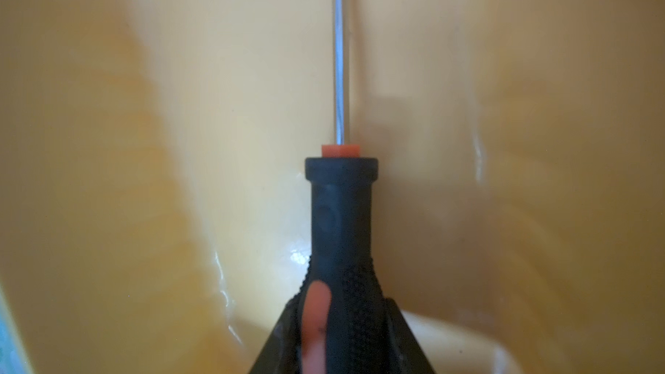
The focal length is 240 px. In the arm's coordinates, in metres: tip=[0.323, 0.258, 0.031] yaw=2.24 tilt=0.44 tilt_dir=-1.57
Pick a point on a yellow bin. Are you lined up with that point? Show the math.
Yellow bin: at (524, 51)
Going straight down, the gripper lands at: (339, 309)
Error right in the image ≈ 0.055 m
Error up in the image ≈ 0.087 m
Image right, in the arm's axes = (cos(yaw), sin(yaw)) = (cos(2.24), sin(2.24)) = (-0.620, 0.784)
Image up, in the arm's axes = (-sin(yaw), cos(yaw)) = (-0.784, -0.620)
Move = error right · image right + error up · image up = 0.055 · (-0.620, 0.784) + 0.087 · (-0.784, -0.620) = (-0.102, -0.011) m
Target = tip + move = (0.323, 0.258) + (-0.102, -0.011) = (0.221, 0.247) m
Length of the move = √((-0.102)² + (-0.011)²) = 0.103 m
Lined up (within 0.02 m)? 0.103 ≥ 0.02, so no
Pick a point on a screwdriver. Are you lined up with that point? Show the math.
Screwdriver: at (373, 347)
Going straight down, the gripper lands at: (339, 309)
Error right in the image ≈ 0.017 m
Error up in the image ≈ 0.005 m (measured parallel to the ground, though from here the point appears below the landing spot)
Image right, in the arm's axes = (cos(yaw), sin(yaw)) = (cos(2.24), sin(2.24)) = (-0.620, 0.784)
Image up, in the arm's axes = (-sin(yaw), cos(yaw)) = (-0.784, -0.620)
Move = error right · image right + error up · image up = 0.017 · (-0.620, 0.784) + 0.005 · (-0.784, -0.620) = (-0.014, 0.010) m
Target = tip + move = (0.323, 0.258) + (-0.014, 0.010) = (0.309, 0.268) m
Length of the move = √((-0.014)² + 0.010²) = 0.017 m
Lined up (within 0.02 m)? 0.017 < 0.02, so yes
